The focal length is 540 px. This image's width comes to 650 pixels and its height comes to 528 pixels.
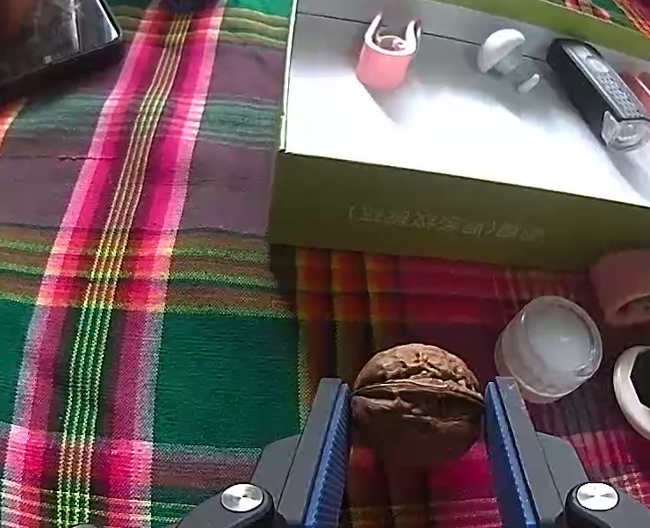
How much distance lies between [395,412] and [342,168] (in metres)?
0.061

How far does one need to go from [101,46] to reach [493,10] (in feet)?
0.601

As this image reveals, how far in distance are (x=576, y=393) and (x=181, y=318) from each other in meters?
0.116

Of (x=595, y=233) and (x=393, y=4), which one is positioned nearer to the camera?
(x=595, y=233)

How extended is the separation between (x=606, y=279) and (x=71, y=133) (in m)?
0.191

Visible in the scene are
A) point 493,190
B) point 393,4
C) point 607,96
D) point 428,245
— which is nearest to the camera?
point 493,190

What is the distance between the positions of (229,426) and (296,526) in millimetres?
56

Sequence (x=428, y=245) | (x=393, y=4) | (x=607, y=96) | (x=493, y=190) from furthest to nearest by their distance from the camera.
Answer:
1. (x=393, y=4)
2. (x=607, y=96)
3. (x=428, y=245)
4. (x=493, y=190)

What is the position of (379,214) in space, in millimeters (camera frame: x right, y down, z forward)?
(15, -14, 148)

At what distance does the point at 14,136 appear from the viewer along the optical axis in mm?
172

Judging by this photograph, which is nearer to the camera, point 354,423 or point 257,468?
point 257,468

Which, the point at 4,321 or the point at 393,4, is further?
the point at 393,4

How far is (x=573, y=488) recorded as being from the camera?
0.075 m

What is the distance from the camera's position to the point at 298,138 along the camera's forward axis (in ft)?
0.619

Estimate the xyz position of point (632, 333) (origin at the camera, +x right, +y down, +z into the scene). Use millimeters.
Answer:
(103, 24, 161)

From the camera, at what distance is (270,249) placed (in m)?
0.159

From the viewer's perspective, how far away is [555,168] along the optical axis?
205 millimetres

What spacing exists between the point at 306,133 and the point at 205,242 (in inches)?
2.35

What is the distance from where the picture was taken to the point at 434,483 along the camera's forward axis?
0.125 metres

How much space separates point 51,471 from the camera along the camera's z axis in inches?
4.45

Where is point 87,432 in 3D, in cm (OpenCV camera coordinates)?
(-6.0, 4.1, 12.0)

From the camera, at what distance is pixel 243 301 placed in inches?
5.83

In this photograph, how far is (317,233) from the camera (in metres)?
0.155
